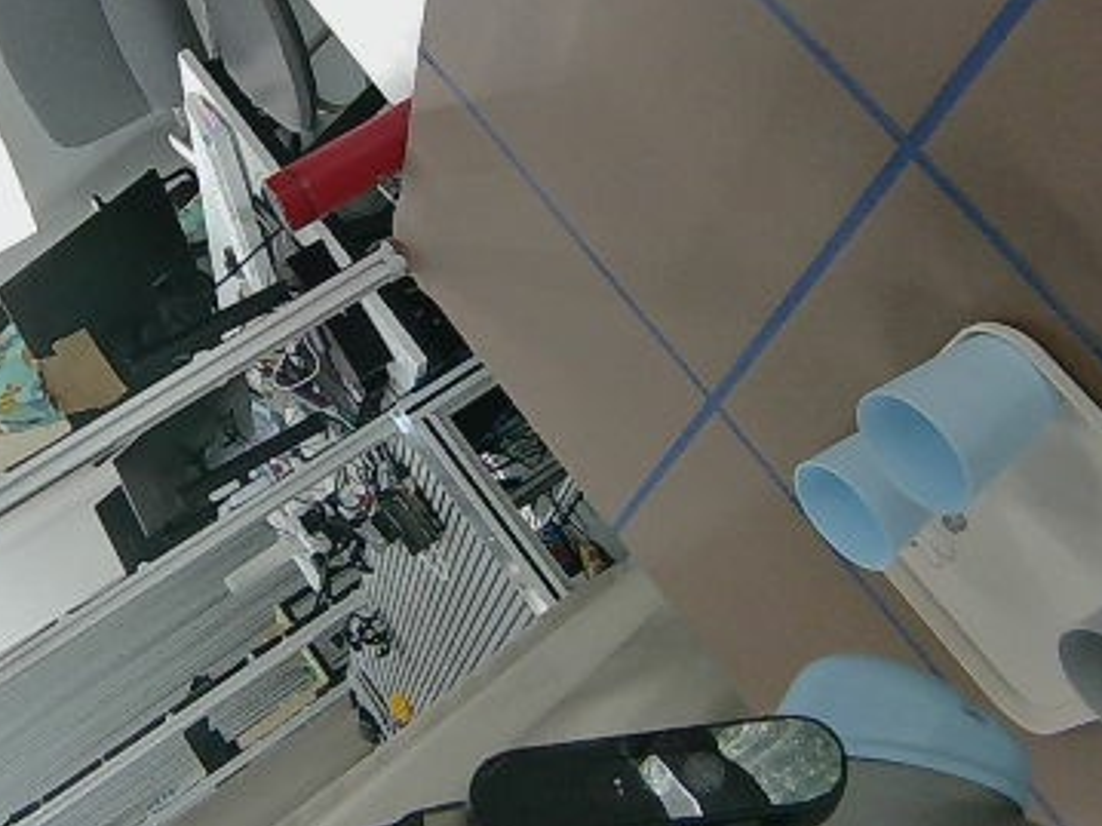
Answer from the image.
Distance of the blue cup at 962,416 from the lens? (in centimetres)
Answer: 72.8
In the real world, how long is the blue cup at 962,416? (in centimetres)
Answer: 9.5
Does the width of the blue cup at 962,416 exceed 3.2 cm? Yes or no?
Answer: yes
